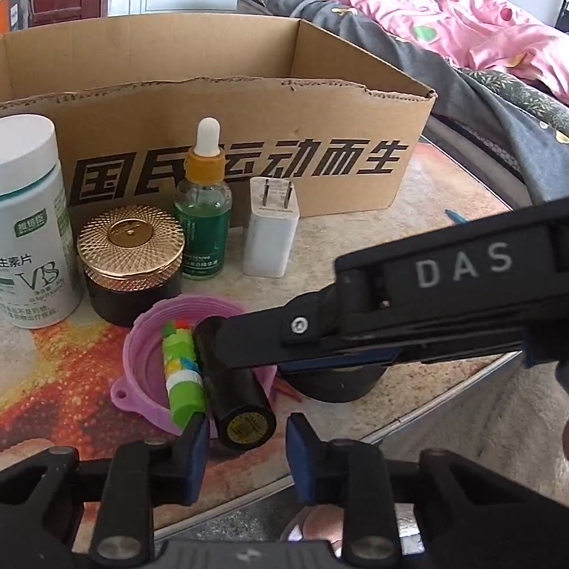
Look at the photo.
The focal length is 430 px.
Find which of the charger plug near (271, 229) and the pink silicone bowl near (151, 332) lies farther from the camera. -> the charger plug
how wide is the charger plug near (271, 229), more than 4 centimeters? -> no
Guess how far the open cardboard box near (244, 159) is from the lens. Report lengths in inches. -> 10.1 inches
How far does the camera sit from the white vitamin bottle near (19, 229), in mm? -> 174 millimeters
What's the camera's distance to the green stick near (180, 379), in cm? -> 17.0 centimeters
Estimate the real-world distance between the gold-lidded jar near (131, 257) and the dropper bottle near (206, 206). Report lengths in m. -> 0.051 meters
